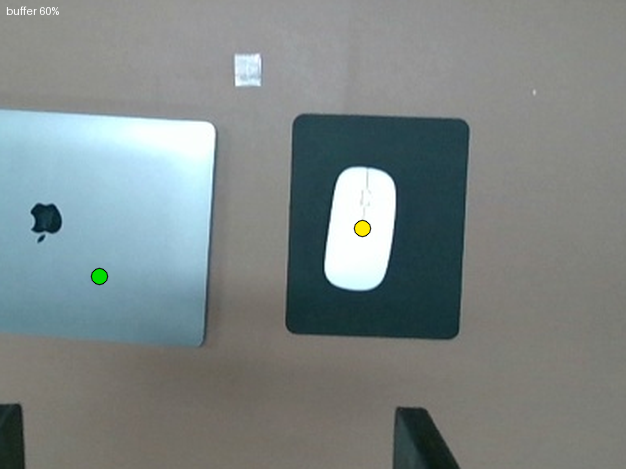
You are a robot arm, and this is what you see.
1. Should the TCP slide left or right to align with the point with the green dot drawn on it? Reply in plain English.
To center on the point with the green dot drawn on it, the arm must translate left.
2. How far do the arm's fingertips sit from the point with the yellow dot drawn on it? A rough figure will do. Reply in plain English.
The straight-line distance between the gripper tips and the point with the yellow dot drawn on it is 0.44 meters.
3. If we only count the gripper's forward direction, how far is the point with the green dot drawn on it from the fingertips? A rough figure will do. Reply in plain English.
Along where the gripper points, the separation between its tips and the point with the green dot drawn on it is 0.42 meters.
